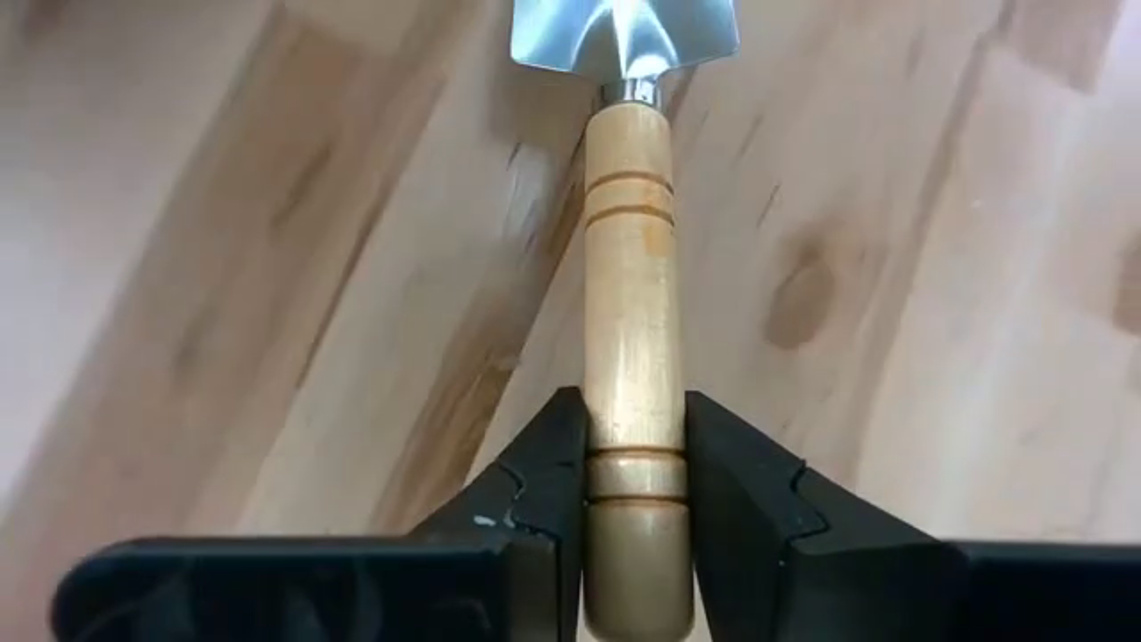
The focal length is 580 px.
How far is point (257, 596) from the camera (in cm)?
3.5
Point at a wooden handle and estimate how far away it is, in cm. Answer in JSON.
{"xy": [639, 576], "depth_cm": 8.1}
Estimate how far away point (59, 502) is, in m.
0.124
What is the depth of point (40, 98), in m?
0.127
